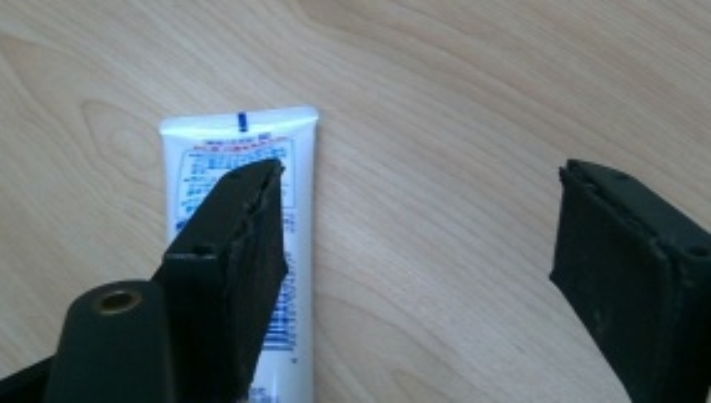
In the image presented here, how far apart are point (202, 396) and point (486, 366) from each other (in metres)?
0.129

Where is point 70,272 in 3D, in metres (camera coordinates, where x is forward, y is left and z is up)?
(0.201, 0.103, -0.025)

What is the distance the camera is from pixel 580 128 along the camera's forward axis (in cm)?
21.8

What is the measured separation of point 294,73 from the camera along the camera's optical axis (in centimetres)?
23.0

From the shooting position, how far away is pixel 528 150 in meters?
0.214

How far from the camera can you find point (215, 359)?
7.6cm

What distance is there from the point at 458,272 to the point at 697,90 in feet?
0.440

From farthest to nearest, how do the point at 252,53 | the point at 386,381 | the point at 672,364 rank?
1. the point at 252,53
2. the point at 386,381
3. the point at 672,364

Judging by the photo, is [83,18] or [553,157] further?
[83,18]

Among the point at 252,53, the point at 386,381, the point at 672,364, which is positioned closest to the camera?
the point at 672,364

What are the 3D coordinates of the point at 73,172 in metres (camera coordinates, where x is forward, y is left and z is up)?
(0.215, 0.110, 0.012)

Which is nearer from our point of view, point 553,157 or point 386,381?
point 386,381

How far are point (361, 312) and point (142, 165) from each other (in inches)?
4.08

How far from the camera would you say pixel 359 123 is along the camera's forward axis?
0.723 feet

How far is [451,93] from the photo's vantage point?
225mm

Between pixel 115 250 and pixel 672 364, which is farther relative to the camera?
pixel 115 250

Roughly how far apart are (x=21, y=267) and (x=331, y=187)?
0.381 feet

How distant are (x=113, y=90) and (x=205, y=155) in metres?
0.061

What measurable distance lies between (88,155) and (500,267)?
0.166m

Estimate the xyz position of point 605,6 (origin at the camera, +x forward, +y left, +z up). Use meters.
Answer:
(0.241, -0.116, 0.091)

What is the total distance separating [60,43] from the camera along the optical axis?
0.779 ft

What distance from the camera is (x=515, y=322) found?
0.626ft

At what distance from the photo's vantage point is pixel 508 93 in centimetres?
22.4
